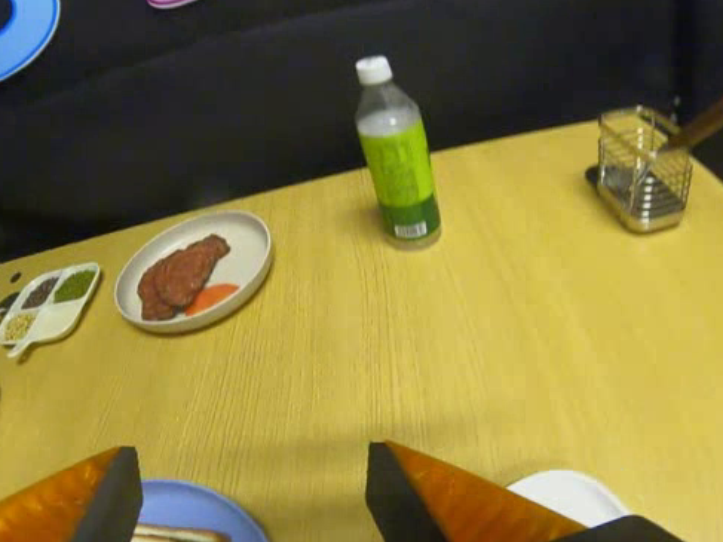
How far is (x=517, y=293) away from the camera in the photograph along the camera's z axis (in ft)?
1.38

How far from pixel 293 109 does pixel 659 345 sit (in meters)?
0.55

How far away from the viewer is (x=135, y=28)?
1.687 ft

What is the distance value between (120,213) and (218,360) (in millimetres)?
442

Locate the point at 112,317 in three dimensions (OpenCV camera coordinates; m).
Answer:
(-0.301, 0.067, 0.535)

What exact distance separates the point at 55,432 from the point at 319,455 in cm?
27.9

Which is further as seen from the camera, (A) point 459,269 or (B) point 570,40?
(B) point 570,40

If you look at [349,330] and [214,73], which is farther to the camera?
[214,73]

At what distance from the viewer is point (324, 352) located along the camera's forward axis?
42.4 cm

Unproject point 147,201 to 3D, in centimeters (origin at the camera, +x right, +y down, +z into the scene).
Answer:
(-34.0, -13.1, 72.0)

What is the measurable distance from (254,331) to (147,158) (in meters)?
0.39

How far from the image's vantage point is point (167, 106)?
60.4 centimetres

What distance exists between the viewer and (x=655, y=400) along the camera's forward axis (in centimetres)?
29.6

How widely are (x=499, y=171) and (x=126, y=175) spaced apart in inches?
21.58

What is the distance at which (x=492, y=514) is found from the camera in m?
0.10

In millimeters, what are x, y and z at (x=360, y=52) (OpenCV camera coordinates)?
(11, -325, 580)

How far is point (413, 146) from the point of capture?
1.397ft

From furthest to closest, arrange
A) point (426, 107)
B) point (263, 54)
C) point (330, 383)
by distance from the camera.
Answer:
point (426, 107) > point (263, 54) > point (330, 383)

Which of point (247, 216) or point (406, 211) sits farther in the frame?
point (247, 216)

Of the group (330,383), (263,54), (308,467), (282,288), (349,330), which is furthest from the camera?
(263,54)

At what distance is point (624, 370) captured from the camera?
0.33 m

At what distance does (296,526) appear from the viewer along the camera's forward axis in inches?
11.60

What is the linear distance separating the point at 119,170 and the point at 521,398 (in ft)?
2.17
